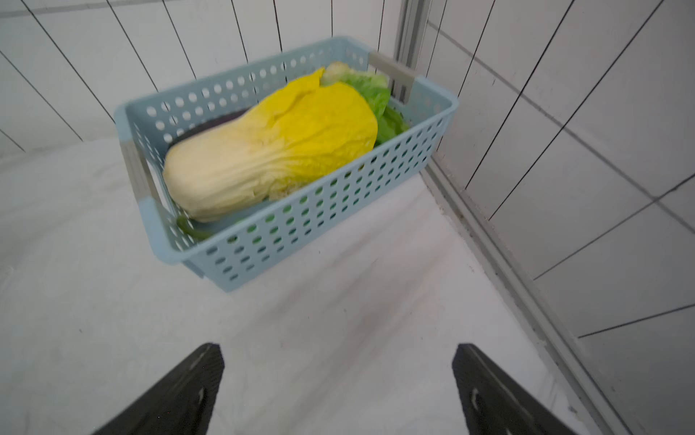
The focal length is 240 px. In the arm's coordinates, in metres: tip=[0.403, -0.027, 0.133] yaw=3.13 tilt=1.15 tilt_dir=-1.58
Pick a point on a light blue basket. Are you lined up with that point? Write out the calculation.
Light blue basket: at (276, 227)
Where the gripper would land if lowered straight down: (340, 392)
Offset right in the picture ≈ -0.052 m
Offset up in the picture ≈ 0.098 m
Picture right, in the arm's axes = (cos(yaw), sin(yaw)) = (cos(3.13), sin(3.13)) = (-1.000, 0.012)
Picture up, in the arm's axes = (-sin(yaw), cos(yaw)) = (-0.012, -1.000)
Move = offset right * picture right + offset up * picture up = -0.052 * (-1.000, 0.012) + 0.098 * (-0.012, -1.000) = (0.051, -0.099) m
Target = tip + move = (0.403, -0.027) + (0.051, -0.099) = (0.454, -0.126) m
Distance to move = sqrt(0.051^2 + (-0.099)^2) = 0.111 m
Lined up (within 0.02 m)? 0.111 >= 0.02, so no
